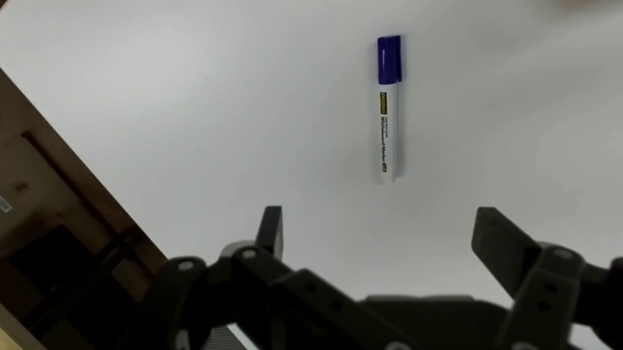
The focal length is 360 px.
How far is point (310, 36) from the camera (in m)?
0.312
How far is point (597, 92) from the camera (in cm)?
28.8
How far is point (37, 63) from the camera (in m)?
0.377
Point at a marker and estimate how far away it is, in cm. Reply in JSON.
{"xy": [388, 43], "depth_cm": 29.1}
